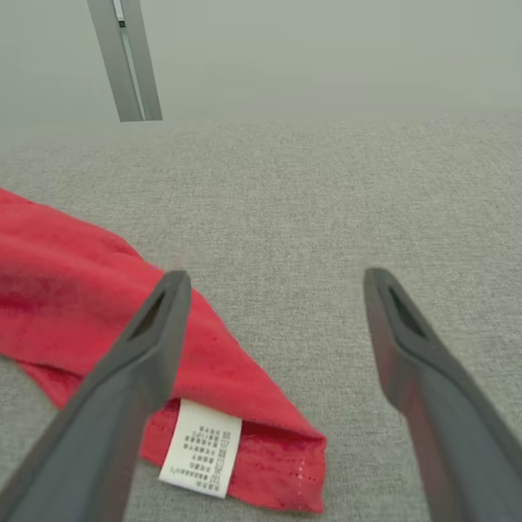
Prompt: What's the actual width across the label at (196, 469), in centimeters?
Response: 2.5 cm

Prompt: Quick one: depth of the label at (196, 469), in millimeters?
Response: 159 mm

